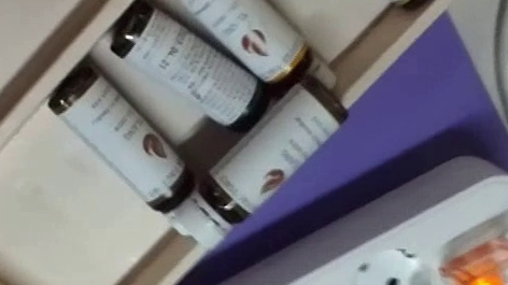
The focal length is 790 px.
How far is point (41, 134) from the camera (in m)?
0.32
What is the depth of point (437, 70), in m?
0.36
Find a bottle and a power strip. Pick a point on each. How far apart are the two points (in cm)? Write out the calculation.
Bottle: at (163, 48), depth ≈ 30.3 cm
Power strip: at (426, 272), depth ≈ 35.5 cm
Difference across the image ≈ 14.2 cm
Depth difference = 35.5 - 30.3 = 5.2 cm
Distance = √(difference across the image² + depth difference²) = √(14.2² + 5.2²) = 15.1 cm
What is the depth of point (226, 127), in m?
0.33
